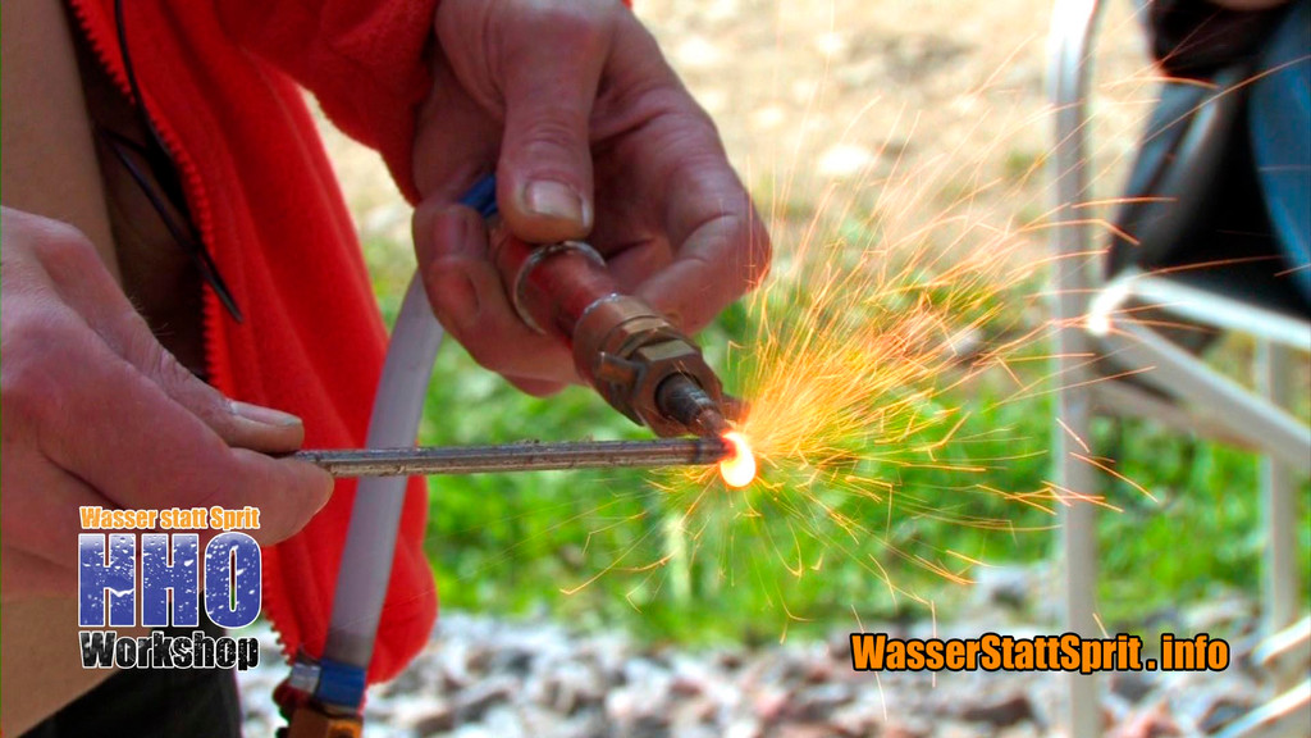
A grasp on the clear rubber hose seen at <383, 491> requires a jaw opening of about 1 cm.
Between the clear rubber hose seen at <383, 491> and the steel rod seen at <516, 458>, the lens is nearest to the steel rod.
